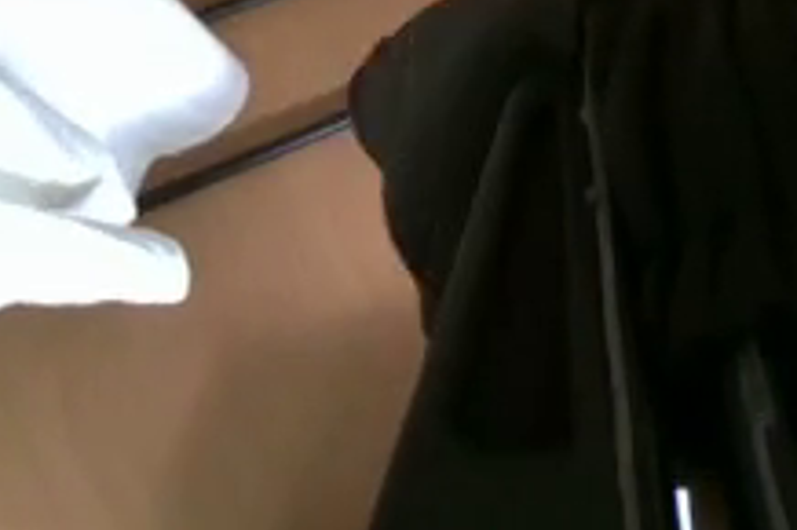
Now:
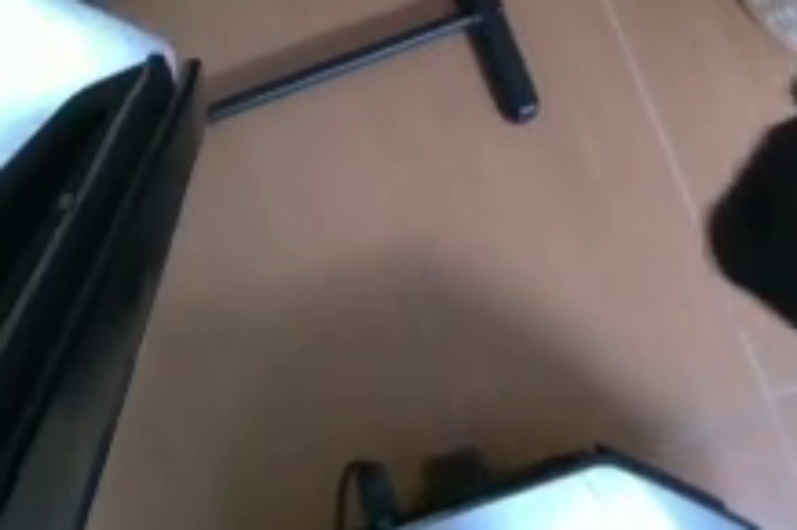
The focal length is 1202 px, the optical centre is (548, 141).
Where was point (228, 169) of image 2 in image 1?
[282, 208]
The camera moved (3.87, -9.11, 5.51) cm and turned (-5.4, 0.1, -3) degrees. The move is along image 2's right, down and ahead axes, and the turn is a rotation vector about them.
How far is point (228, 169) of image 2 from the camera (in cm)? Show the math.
Match in image 1: (282, 208)
Lens distortion: small
Without the rotation = (282, 208) rotated by (5.4, -0.1, 3) degrees = (280, 81)
Shift in y = 81 - 169 = -88 px
Pixels from centre = 81 - 141 = -60 px
Depth = (focal length * move down - pixels from centre * move ahead) / shift = (1202 * (-9.11) - (-60) * 5.51) / (-88) = (-10950.22 - (-330.6)) / (-88) = -10619.62 / (-88) = 120.7 cm
